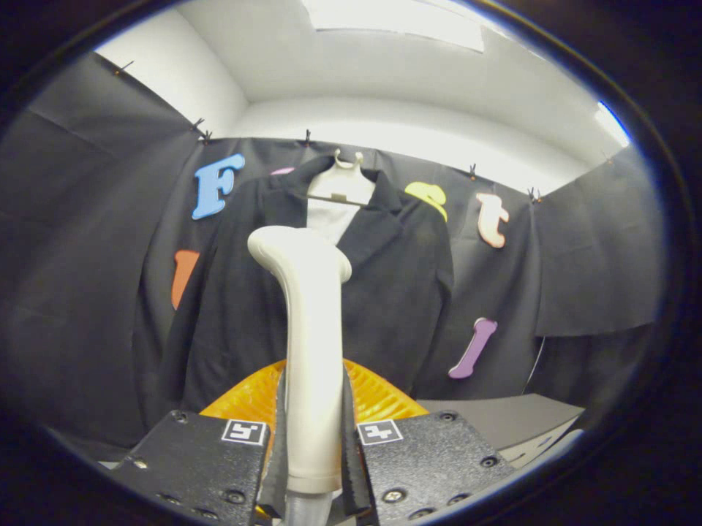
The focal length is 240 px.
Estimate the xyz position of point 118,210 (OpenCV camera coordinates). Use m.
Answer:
(-0.845, -0.244, 0.546)

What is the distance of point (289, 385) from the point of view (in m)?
0.10

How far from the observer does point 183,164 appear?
2.805 feet

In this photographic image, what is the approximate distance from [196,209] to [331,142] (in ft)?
2.37

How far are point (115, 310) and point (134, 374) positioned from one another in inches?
13.69

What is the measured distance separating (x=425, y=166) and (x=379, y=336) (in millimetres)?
971

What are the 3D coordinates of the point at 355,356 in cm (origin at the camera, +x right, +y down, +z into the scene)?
(1.0, 14.3, 29.8)

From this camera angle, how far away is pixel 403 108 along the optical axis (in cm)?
161.4

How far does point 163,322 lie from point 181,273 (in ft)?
0.82

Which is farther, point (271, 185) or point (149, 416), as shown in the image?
point (149, 416)

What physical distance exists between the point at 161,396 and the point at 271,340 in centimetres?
25.8

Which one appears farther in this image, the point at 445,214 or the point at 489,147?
the point at 489,147

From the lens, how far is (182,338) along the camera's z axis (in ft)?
0.93

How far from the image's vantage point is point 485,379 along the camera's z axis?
793 millimetres

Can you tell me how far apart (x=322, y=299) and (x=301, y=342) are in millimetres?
30

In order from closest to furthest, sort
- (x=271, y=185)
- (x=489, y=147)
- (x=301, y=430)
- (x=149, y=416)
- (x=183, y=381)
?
(x=301, y=430)
(x=183, y=381)
(x=271, y=185)
(x=149, y=416)
(x=489, y=147)

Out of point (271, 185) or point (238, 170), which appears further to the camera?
point (238, 170)

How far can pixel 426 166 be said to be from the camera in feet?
3.25

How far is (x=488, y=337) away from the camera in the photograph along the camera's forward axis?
83.4 centimetres

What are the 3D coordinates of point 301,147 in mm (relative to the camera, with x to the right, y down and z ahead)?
(-214, -633, 1002)

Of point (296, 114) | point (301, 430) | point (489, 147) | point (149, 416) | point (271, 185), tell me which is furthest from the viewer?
point (296, 114)

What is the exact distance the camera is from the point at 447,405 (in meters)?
0.47

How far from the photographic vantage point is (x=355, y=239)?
34.9 centimetres
